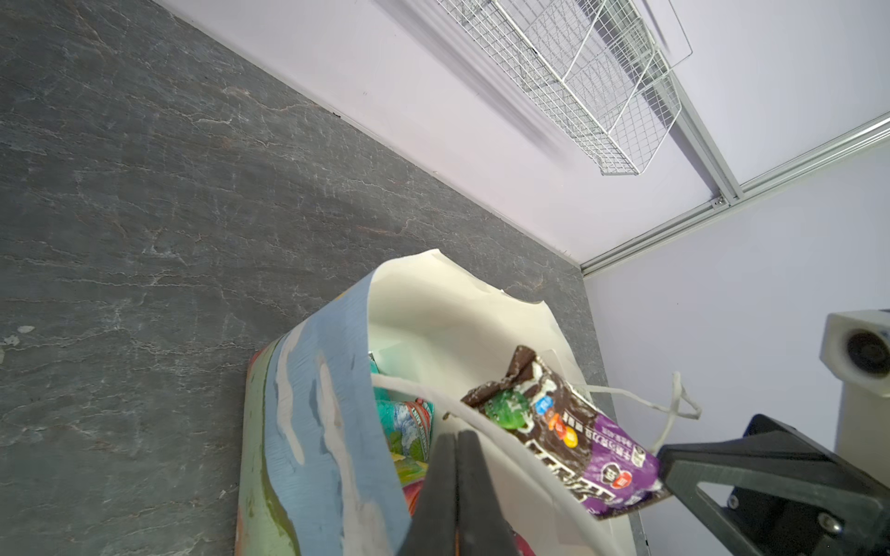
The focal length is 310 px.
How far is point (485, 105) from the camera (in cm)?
56.8
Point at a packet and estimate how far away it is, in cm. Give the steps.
Position in the image: (600, 464)
Opposite edges: (501, 379), (645, 505)
Size in the image = sqrt((645 - 501)^2 + (505 - 379)^2) = 191 px
Real size ≈ 9.4 cm
Distance = focal length * real size / size in the image = 310 * 9.4 / 191 = 15.3 cm
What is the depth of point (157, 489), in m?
0.250
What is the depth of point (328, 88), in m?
0.535
